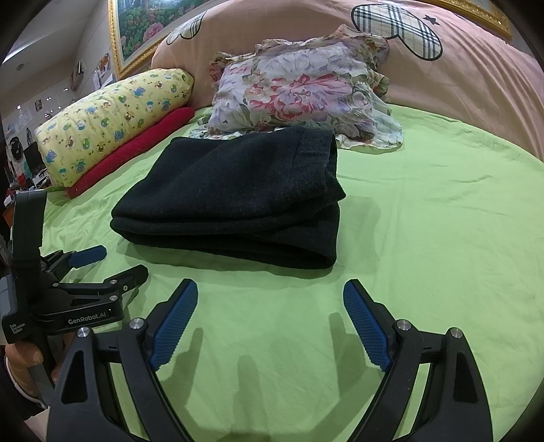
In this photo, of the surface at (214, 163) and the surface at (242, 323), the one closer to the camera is the surface at (242, 323).
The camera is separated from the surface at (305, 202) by 0.153 m.
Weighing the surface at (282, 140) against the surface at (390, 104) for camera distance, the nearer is the surface at (282, 140).
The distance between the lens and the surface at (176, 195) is 0.174 m.
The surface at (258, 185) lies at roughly 0.167 m from the camera.
